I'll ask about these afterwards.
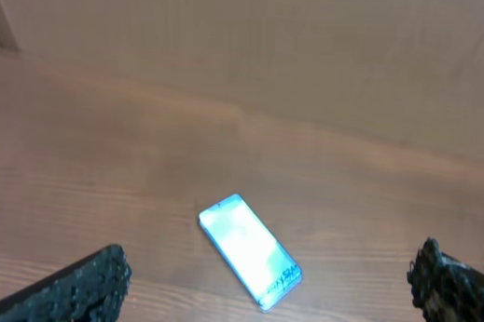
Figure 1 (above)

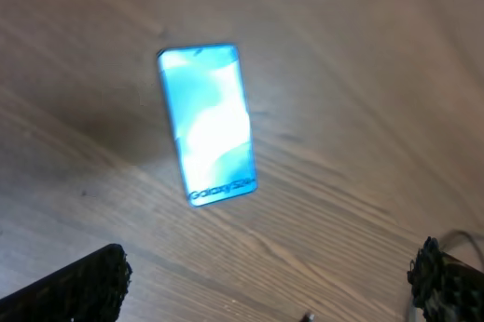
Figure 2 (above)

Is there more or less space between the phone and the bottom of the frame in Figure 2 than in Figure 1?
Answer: More
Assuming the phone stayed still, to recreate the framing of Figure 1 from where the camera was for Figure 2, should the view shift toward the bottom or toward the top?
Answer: Toward the top
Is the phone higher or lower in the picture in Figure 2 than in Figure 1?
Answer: Higher
